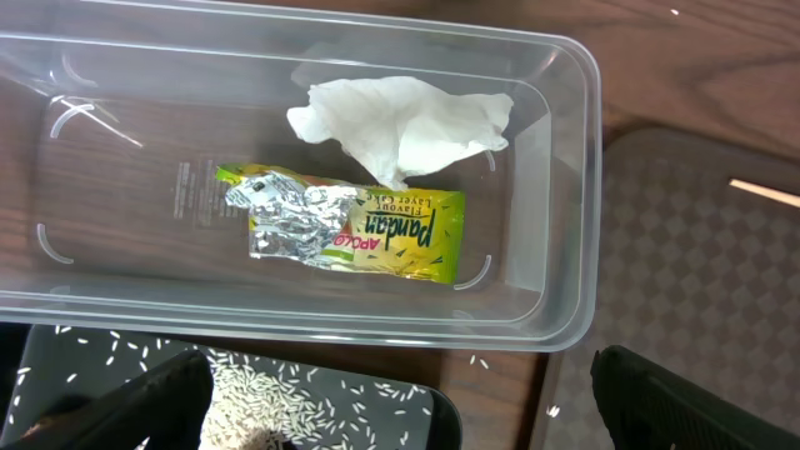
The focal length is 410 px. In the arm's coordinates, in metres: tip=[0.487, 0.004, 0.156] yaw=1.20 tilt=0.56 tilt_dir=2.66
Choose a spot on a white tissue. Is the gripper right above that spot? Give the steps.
White tissue: pixel (409, 129)
Spot straight below the gripper: (389, 328)
Gap right in the image ~ 0.011 m
Gap up in the image ~ 0.094 m
Image right, in the arm's axes = (cos(yaw), sin(yaw)) = (cos(1.20), sin(1.20)) = (0.362, 0.932)
Image up, in the arm's axes = (-sin(yaw), cos(yaw)) = (-0.932, 0.362)
Move = gap right * image right + gap up * image up = 0.011 * (0.362, 0.932) + 0.094 * (-0.932, 0.362) = (-0.084, 0.044) m
New position = tip + move = (0.487, 0.004) + (-0.084, 0.044) = (0.403, 0.048) m
Distance to move = sqrt((-0.084)**2 + 0.044**2) = 0.095 m
Lined up (within 0.02 m)? 0.095 >= 0.02, so no
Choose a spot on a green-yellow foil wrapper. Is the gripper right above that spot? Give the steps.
Green-yellow foil wrapper: pixel (398, 239)
Spot straight below the gripper: (389, 328)
Gap right in the image ~ 0.007 m
Gap up in the image ~ 0.040 m
Image right, in the arm's axes = (cos(yaw), sin(yaw)) = (cos(1.20), sin(1.20)) = (0.362, 0.932)
Image up, in the arm's axes = (-sin(yaw), cos(yaw)) = (-0.932, 0.362)
Move = gap right * image right + gap up * image up = 0.007 * (0.362, 0.932) + 0.040 * (-0.932, 0.362) = (-0.035, 0.021) m
New position = tip + move = (0.487, 0.004) + (-0.035, 0.021) = (0.452, 0.025) m
Distance to move = sqrt((-0.035)**2 + 0.021**2) = 0.041 m
Lined up (within 0.02 m)? 0.041 >= 0.02, so no
